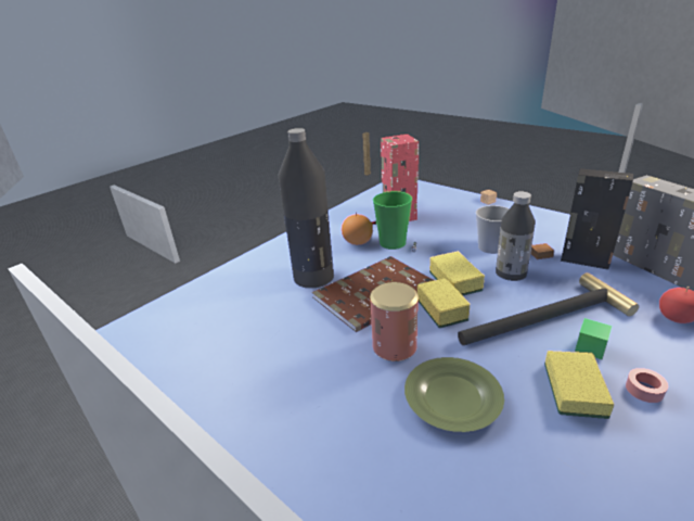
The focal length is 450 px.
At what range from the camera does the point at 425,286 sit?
845 millimetres

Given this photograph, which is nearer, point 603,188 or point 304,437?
point 304,437

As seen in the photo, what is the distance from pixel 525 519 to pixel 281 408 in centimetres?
34.4

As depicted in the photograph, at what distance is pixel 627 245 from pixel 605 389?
16.95 inches

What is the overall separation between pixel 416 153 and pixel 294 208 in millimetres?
389

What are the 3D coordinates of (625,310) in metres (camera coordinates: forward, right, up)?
(0.786, 0.483, -0.088)

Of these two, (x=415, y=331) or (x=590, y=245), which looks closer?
(x=415, y=331)

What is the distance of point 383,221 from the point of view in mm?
1009

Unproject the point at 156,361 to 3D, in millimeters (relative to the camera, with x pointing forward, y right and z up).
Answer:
(769, -323, -172)

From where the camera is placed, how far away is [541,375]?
2.262 ft

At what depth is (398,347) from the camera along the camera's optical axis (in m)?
0.714

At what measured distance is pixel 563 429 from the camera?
60.5cm

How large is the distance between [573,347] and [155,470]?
25.61 inches

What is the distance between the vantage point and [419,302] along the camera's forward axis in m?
0.863

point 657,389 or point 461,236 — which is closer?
point 657,389

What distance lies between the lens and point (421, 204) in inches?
49.30

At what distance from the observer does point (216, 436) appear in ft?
2.065

